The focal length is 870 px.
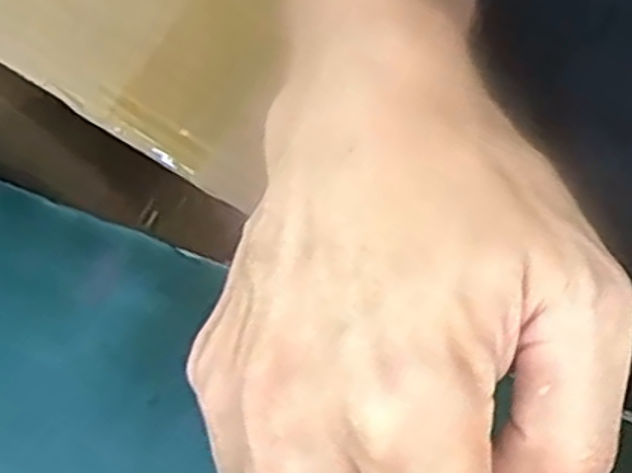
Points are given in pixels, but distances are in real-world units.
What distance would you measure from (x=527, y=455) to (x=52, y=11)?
0.32 metres

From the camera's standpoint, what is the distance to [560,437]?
0.17 metres

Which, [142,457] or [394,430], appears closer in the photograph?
[394,430]

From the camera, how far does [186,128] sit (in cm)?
42.8

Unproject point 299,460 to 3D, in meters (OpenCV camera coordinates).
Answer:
(-0.003, 0.044, 0.169)

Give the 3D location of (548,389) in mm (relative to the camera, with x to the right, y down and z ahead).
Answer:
(48, 31, 170)

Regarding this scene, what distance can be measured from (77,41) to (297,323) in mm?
276

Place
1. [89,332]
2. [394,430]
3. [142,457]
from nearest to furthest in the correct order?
[394,430] → [142,457] → [89,332]

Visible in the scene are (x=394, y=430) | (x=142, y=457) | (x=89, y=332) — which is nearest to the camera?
(x=394, y=430)

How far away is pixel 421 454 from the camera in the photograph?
0.515ft

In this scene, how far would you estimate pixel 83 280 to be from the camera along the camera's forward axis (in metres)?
0.42

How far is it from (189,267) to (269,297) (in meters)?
0.22

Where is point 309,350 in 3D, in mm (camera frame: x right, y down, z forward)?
(0, 23, 174)

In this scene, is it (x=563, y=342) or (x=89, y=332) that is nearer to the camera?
(x=563, y=342)

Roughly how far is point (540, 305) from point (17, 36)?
305 mm

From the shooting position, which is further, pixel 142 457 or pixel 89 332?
pixel 89 332

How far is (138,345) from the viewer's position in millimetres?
393

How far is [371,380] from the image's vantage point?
0.531 ft

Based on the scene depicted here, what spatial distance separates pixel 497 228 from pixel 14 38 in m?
0.29

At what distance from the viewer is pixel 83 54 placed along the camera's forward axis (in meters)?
0.42

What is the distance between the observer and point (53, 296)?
1.379ft

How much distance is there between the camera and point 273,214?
0.21 m

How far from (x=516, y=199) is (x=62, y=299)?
284mm
